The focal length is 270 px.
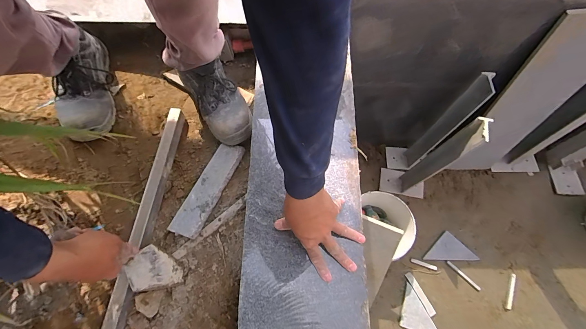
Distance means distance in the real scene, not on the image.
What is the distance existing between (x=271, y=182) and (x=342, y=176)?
5.47 inches

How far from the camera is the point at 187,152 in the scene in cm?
66.4

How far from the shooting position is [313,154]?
30.7cm

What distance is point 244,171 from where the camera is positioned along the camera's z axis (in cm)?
63.1

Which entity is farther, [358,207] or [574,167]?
[574,167]

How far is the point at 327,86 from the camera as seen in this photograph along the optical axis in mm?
244

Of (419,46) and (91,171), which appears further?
(419,46)

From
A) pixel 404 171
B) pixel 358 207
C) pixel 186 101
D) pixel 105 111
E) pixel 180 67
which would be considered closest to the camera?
pixel 358 207

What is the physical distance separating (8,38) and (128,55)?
48.6 centimetres

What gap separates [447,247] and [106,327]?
159.0cm

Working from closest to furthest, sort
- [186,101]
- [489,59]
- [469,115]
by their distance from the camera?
[186,101], [489,59], [469,115]

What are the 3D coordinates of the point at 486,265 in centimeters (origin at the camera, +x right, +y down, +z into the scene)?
(109.2, 57.1, 150.9)

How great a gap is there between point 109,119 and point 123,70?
0.18 m

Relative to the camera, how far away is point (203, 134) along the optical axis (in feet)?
2.27

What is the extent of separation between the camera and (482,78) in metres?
1.02

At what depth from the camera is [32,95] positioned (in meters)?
0.69

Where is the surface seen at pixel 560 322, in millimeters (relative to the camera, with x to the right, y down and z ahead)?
(1411, 835, 1411)

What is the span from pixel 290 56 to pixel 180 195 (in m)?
0.50

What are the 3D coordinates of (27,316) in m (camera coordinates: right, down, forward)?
(-0.477, 0.274, 0.479)

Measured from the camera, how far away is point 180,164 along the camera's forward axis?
650 mm

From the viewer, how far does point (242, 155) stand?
64.5 cm

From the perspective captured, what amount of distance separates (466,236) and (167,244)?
1.74m

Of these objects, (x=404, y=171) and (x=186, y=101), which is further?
(x=404, y=171)
